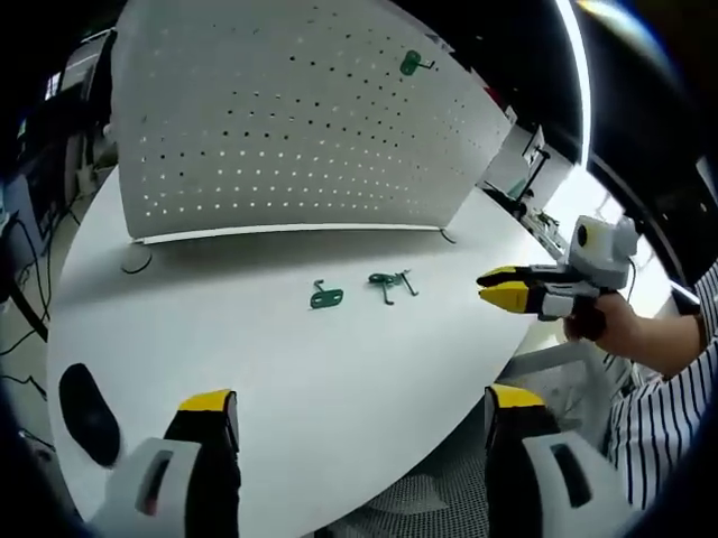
whether the white table at pixel (281,370) is farther from the viewer than point (194,253)
True or false?
=> false
whether point (383,229) is farther from the viewer than point (211,274)
True or false?
=> true
whether point (295,387) is farther from the viewer than point (415,358)
True or false?
=> false
whether point (346,354) is farther from the viewer than point (513,198)
True or false?
=> false
Estimate the true distance between the white table at pixel (281,370) and point (211,274). I need it in cm. Leave out the unit.
=> 15.0
What's the 3D distance point (295,387) to point (415,358)? I need it in cm. Leave out the unit.
=> 15.9
